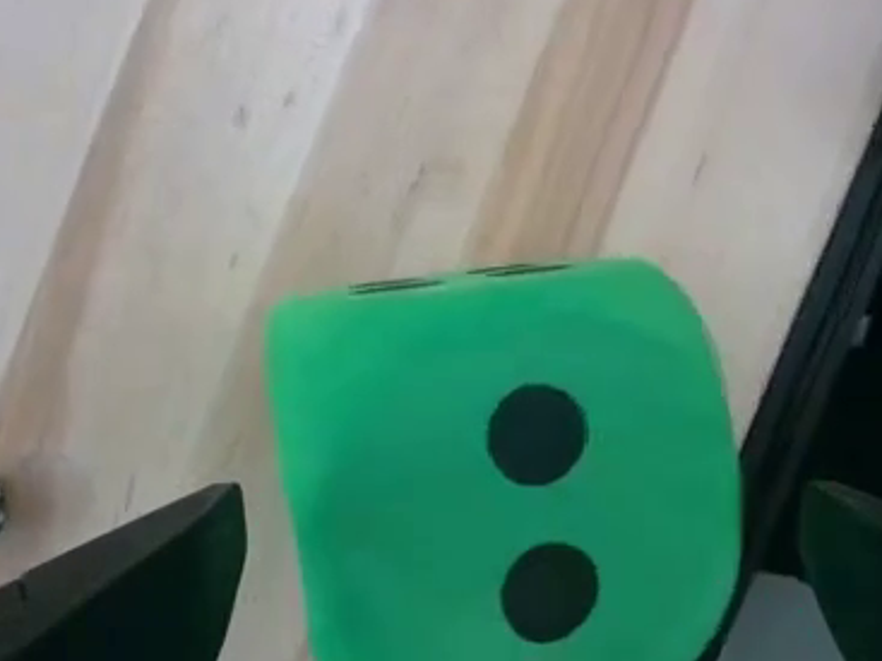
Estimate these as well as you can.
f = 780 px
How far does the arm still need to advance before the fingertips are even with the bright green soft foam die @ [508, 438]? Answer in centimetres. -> Around 1.7 cm forward.
